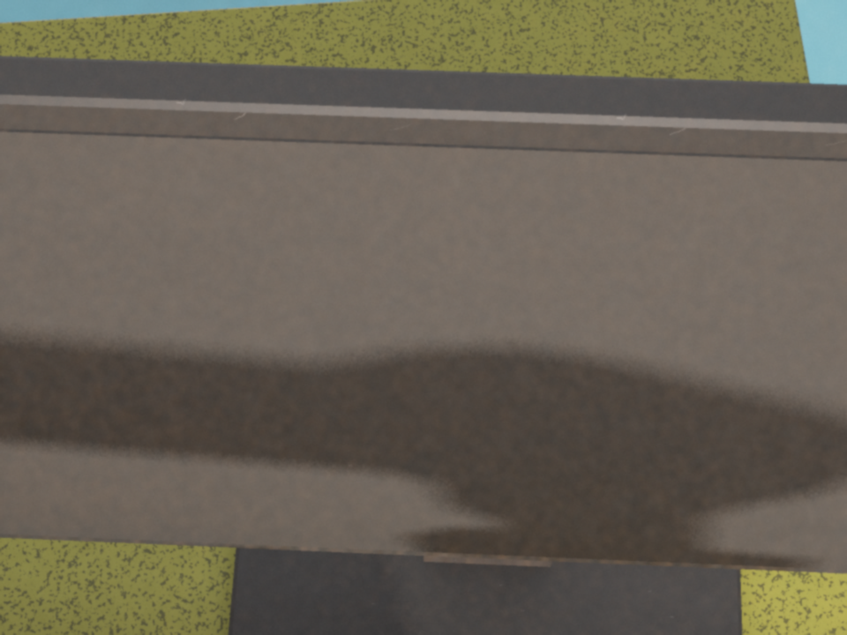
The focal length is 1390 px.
<question>how far away is the spot at x=485, y=219 from the camera in this shot</question>
<answer>23.4 centimetres</answer>
<question>depth from camera for the spot at x=245, y=84</question>
<answer>20.4 centimetres</answer>
<question>How much distance separates the camera from the spot at x=65, y=71?</question>
<answer>20.5 centimetres</answer>
<question>Check whether the distance from the camera to the spot at x=103, y=604 exceeds 30 centimetres.</question>
<answer>yes</answer>
<question>Which has the lower depth value, the spot at x=749, y=400 or the spot at x=609, y=514?</question>
<answer>the spot at x=749, y=400</answer>
<question>Distance, the spot at x=245, y=84 to the spot at x=609, y=514?</question>
<answer>27.9 centimetres</answer>
<question>What depth would a depth sensor at the camera report for the spot at x=775, y=578?</question>
<answer>61.2 centimetres</answer>
